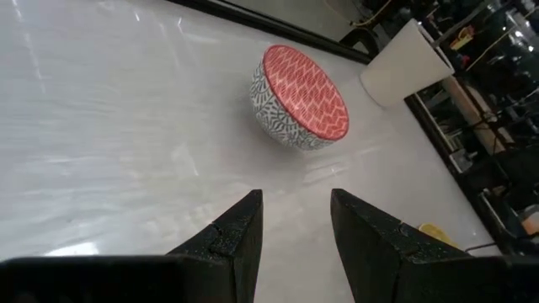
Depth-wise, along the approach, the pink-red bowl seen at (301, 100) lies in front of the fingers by 25 cm.
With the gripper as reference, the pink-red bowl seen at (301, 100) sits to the right.
